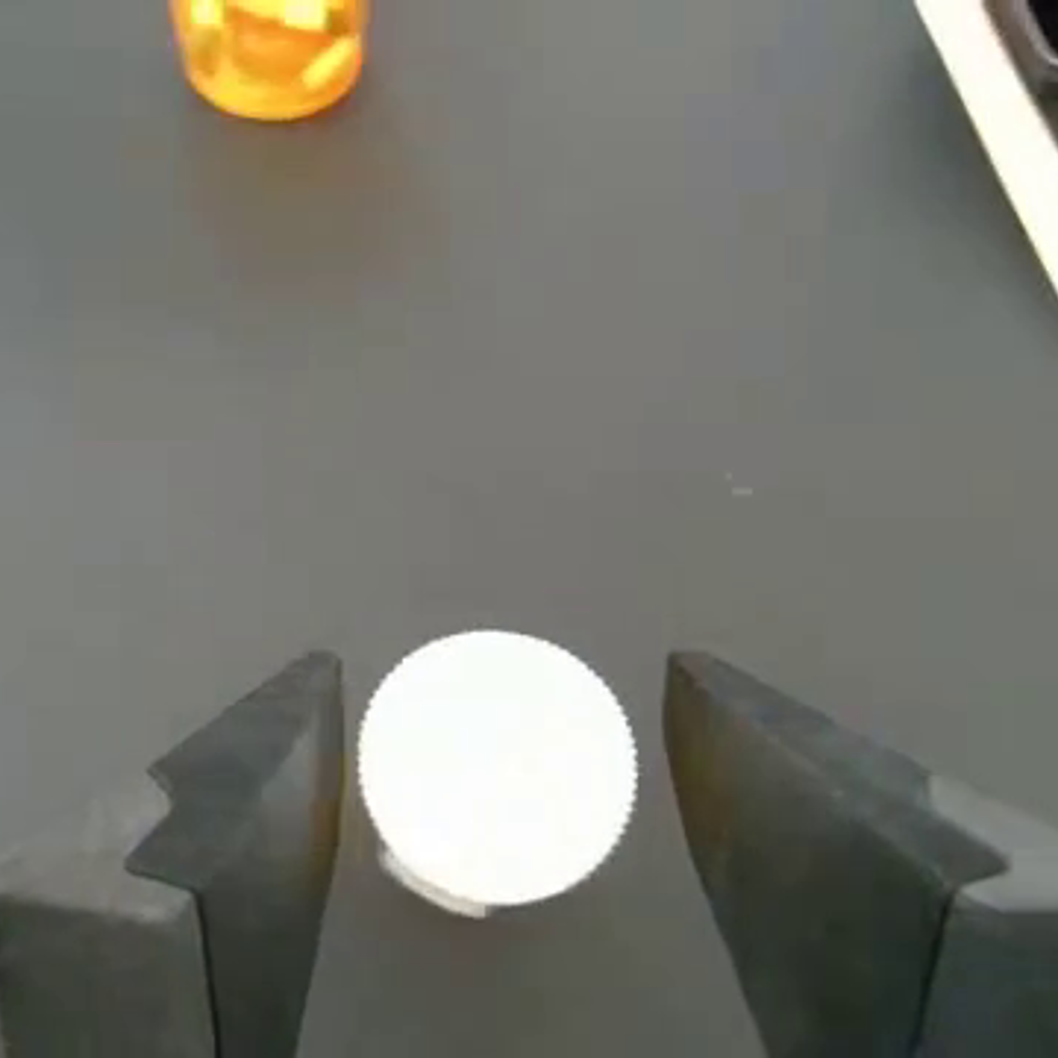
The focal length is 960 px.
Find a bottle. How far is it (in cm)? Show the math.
Position in the image: (268, 48)
Edge pixels: (183, 60), (362, 60)
Size in the image = 362 - 183 = 179 px
Physical size ≈ 3.7 cm
Distance = focal length × physical size / size in the image = 960 × 3.7 / 179 = 19.8 cm
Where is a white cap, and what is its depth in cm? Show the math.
Position in the image: (498, 753)
Edge pixels: (464, 633), (531, 901)
Size in the image = √((531 - 464)² + (901 - 633)²) = 276 px
Physical size ≈ 2.7 cm
Distance = focal length × physical size / size in the image = 960 × 2.7 / 276 = 9.4 cm
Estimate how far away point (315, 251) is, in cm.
19.0
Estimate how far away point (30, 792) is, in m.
0.15
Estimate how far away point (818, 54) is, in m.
0.21
